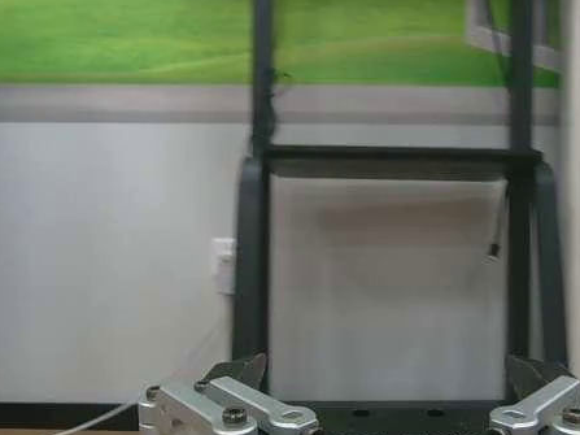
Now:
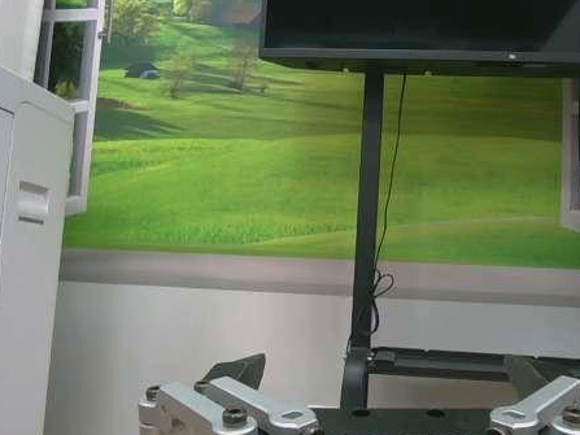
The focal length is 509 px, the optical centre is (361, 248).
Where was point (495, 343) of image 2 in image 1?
hidden
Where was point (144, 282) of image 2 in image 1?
[20, 118]
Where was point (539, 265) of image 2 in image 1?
[443, 84]
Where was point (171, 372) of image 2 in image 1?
[60, 214]
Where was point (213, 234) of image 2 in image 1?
[96, 62]
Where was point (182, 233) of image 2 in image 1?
[60, 62]
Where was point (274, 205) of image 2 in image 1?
[164, 28]
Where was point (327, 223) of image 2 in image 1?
[223, 47]
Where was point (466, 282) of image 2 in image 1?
[371, 103]
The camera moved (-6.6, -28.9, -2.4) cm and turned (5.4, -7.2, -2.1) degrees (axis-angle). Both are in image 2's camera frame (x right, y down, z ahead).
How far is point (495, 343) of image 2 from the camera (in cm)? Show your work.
Same point in image 1: hidden, so can't triangulate
Estimated depth: about 114.6 cm
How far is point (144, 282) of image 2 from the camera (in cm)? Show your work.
Same point in image 1: (20, 118)
Lens distortion: small
With the camera's turn undone = (20, 118) rotated by (-5.4, 7.2, 2.1) degrees = (115, 165)
Shift in y = 165 - 282 = -117 px
Pixels from centre = 165 - 248 = -83 px
Depth = (focal length * move down - pixels from centre * move ahead) / shift = (509 * (-28.9) - (-83) * (-2.4)) / (-117) = (-14710.1 - 199.2) / (-117) = -14909.3 / (-117) = 127.4 cm
